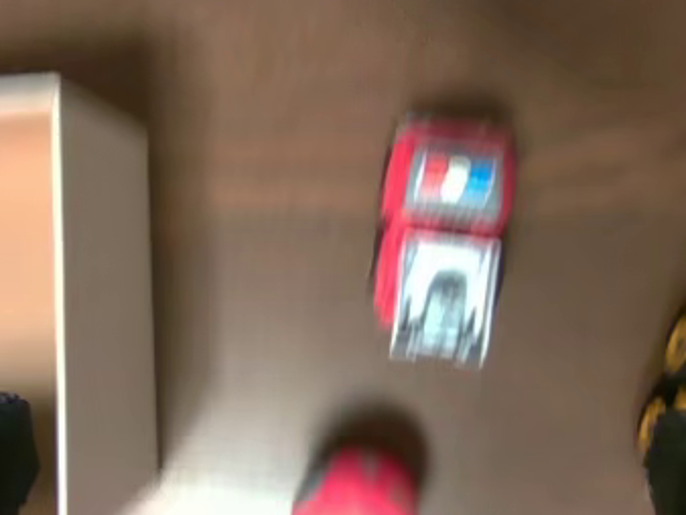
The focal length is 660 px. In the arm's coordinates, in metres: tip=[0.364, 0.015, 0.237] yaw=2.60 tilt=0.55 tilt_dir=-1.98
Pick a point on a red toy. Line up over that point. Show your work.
Red toy: pixel (356, 501)
Where the gripper would land: (376, 337)
Gap right in the picture ≈ -0.008 m
Gap up in the picture ≈ -0.067 m
Picture right, in the arm's axes = (cos(yaw), sin(yaw)) = (cos(2.60), sin(2.60)) = (-0.857, 0.516)
Picture up, in the arm's axes = (-sin(yaw), cos(yaw)) = (-0.516, -0.857)
Move = gap right × picture right + gap up × picture up = -0.008 × (-0.857, 0.516) + (-0.067) × (-0.516, -0.857) = (0.041, 0.053) m
New position = tip + move = (0.364, 0.015) + (0.041, 0.053) = (0.405, 0.068) m
Distance to move = √(0.041² + 0.053²) = 0.067 m
Already lined up (within 0.02 m)? 0.067 ≥ 0.02, so no
